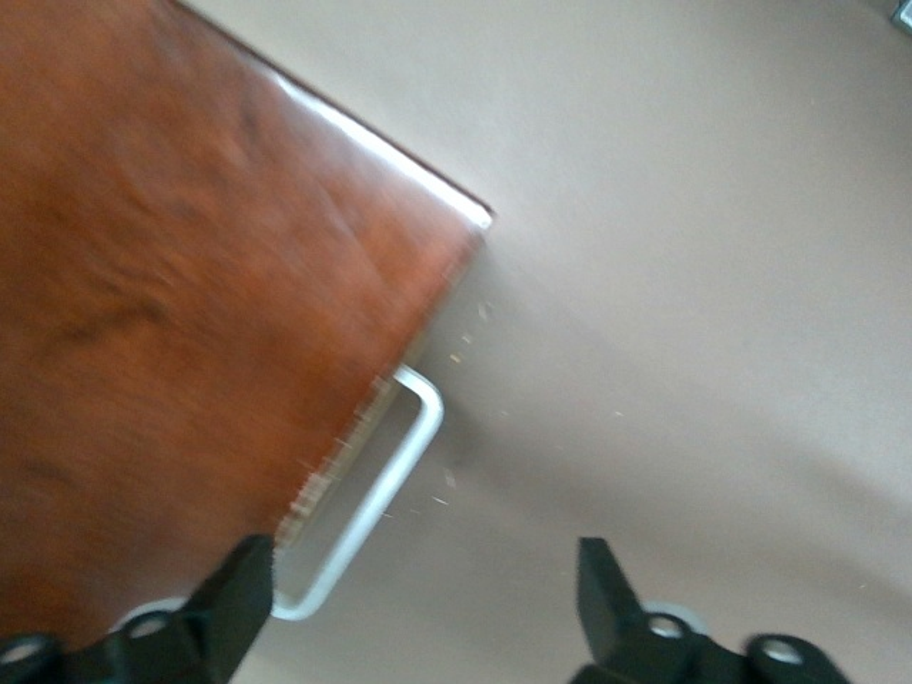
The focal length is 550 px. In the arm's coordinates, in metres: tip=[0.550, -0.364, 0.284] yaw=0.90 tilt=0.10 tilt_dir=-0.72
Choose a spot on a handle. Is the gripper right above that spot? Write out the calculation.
Handle: pixel (384, 492)
Going straight down, the gripper lands at: (449, 355)
Gap right in the picture ≈ -0.040 m
Gap up in the picture ≈ -0.061 m
Picture right, in the arm's axes = (cos(yaw), sin(yaw)) = (cos(0.90), sin(0.90)) = (0.622, 0.783)
Picture up, in the arm's axes = (-sin(yaw), cos(yaw)) = (-0.783, 0.622)
Move = gap right · picture right + gap up · picture up = -0.040 · (0.622, 0.783) + (-0.061) · (-0.783, 0.622) = (0.023, -0.069) m
Goal = tip + move = (0.550, -0.364) + (0.023, -0.069) = (0.573, -0.433) m
Length of the move = √(0.023² + (-0.069)²) = 0.073 m
Lined up (within 0.02 m)? 0.073 ≥ 0.02, so no
